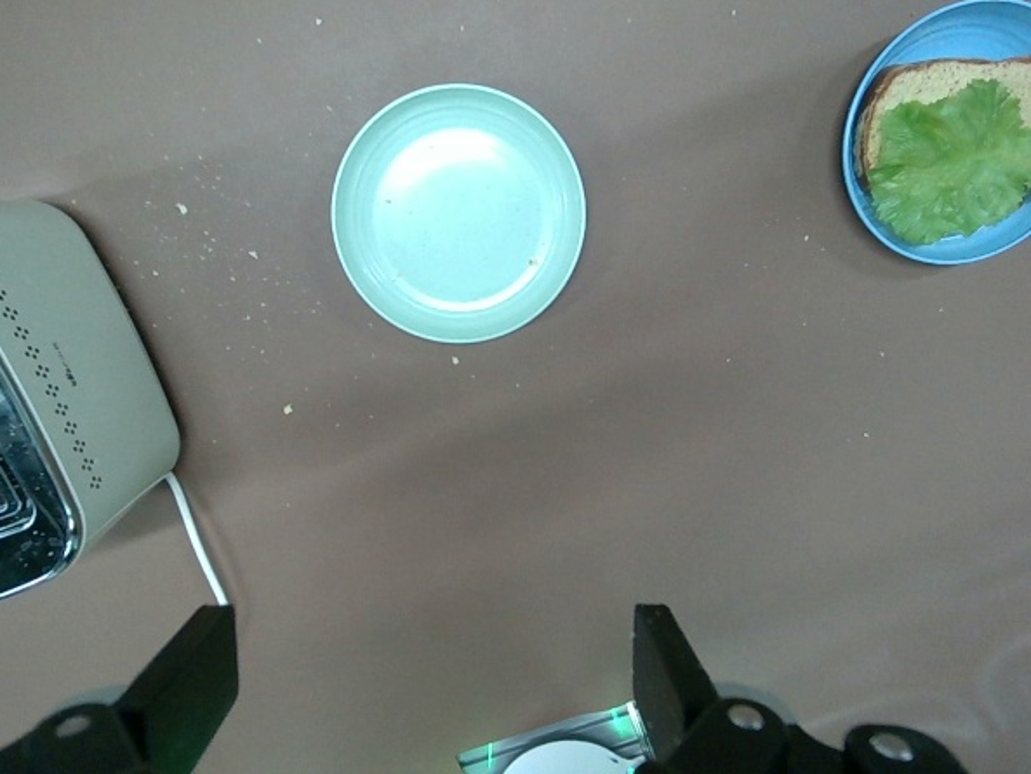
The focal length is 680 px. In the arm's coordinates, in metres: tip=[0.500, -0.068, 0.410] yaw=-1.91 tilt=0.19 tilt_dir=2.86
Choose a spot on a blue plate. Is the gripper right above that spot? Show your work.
Blue plate: at (458, 199)
Spot straight below the gripper: (461, 306)
Gap right in the picture ≈ -0.001 m
Gap up in the picture ≈ 0.086 m
Picture right, in the arm's axes = (cos(yaw), sin(yaw)) = (cos(-1.91), sin(-1.91)) = (-0.333, -0.943)
Picture up, in the arm's axes = (-sin(yaw), cos(yaw)) = (0.943, -0.333)
Move = gap right × picture right + gap up × picture up = -0.001 × (-0.333, -0.943) + 0.086 × (0.943, -0.333) = (0.081, -0.028) m
Target = tip + move = (0.500, -0.068) + (0.081, -0.028) = (0.581, -0.096) m
Length of the move = √(0.081² + (-0.028)²) = 0.086 m
Lined up (within 0.02 m)? 0.086 ≥ 0.02, so no
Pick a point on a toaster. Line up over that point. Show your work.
Toaster: at (47, 427)
Spot straight below the gripper: (461, 306)
Gap right in the picture ≈ -0.251 m
Gap up in the picture ≈ -0.039 m
Picture right, in the arm's axes = (cos(yaw), sin(yaw)) = (cos(-1.91), sin(-1.91)) = (-0.333, -0.943)
Picture up, in the arm's axes = (-sin(yaw), cos(yaw)) = (0.943, -0.333)
Move = gap right × picture right + gap up × picture up = -0.251 × (-0.333, -0.943) + (-0.039) × (0.943, -0.333) = (0.047, 0.250) m
Target = tip + move = (0.500, -0.068) + (0.047, 0.250) = (0.547, 0.182) m
Length of the move = √(0.047² + 0.250²) = 0.254 m
Lined up to begin with (within 0.02 m)? 0.254 ≥ 0.02, so no
